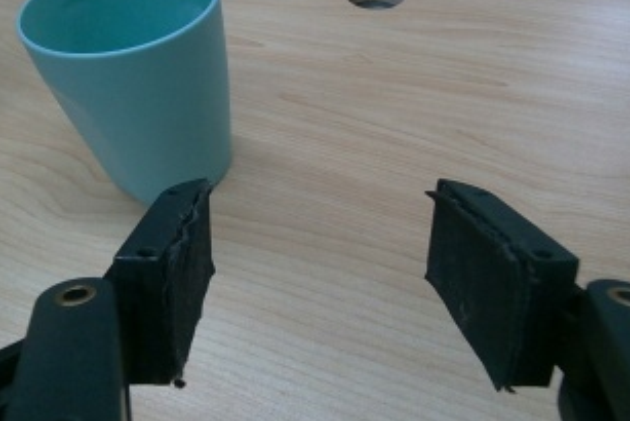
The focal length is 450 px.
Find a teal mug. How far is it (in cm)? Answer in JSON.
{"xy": [122, 33], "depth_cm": 23.5}
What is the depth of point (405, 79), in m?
0.306
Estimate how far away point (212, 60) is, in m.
0.195
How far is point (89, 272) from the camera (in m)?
0.218
